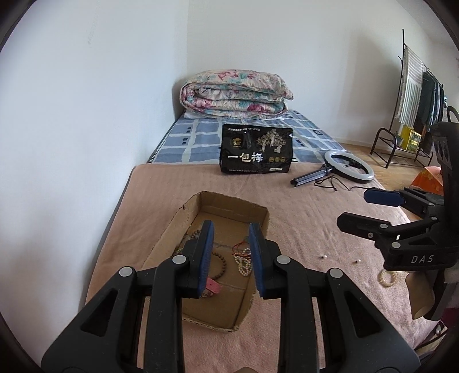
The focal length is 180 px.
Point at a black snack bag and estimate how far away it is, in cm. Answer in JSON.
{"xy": [251, 149], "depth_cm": 53.9}
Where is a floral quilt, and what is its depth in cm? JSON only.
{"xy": [214, 93], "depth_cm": 101.1}
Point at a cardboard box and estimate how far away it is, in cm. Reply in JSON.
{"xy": [222, 311], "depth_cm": 23.6}
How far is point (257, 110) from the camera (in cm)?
110.1
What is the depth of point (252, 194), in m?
0.49
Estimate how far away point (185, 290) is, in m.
0.07
